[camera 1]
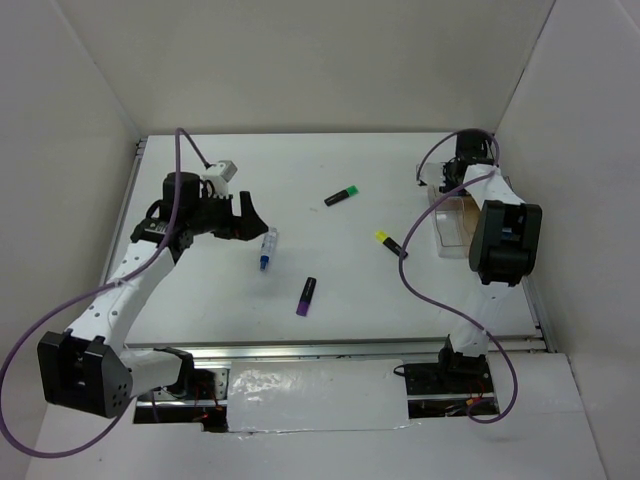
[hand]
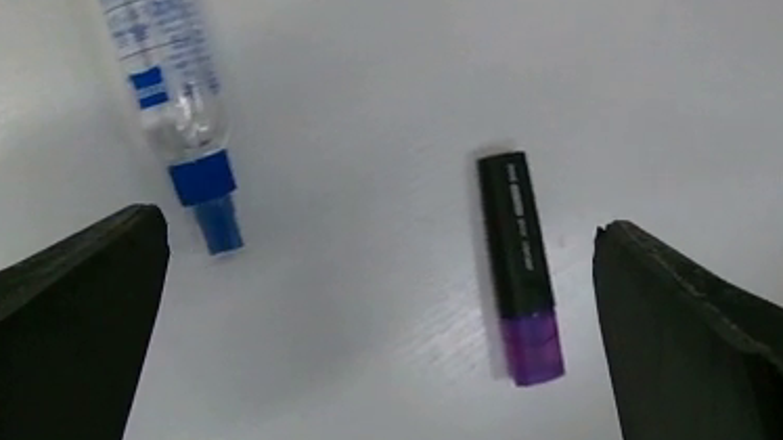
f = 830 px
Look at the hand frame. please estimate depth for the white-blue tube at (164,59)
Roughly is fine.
29 cm
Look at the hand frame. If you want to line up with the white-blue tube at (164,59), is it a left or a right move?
left
